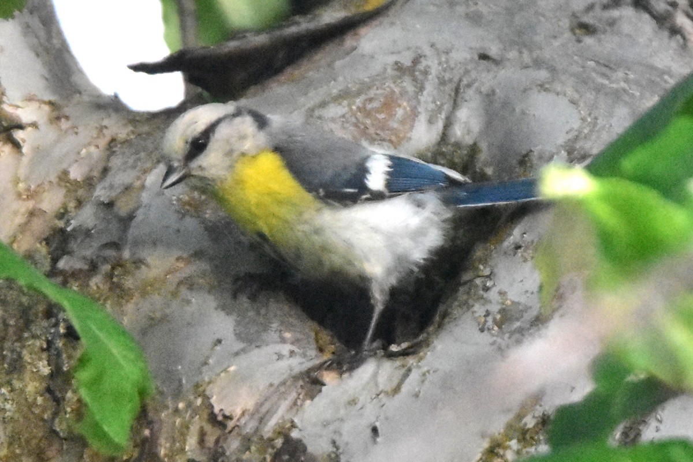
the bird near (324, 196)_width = 4 cm
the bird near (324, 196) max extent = 11 cm
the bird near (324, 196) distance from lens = 33 cm
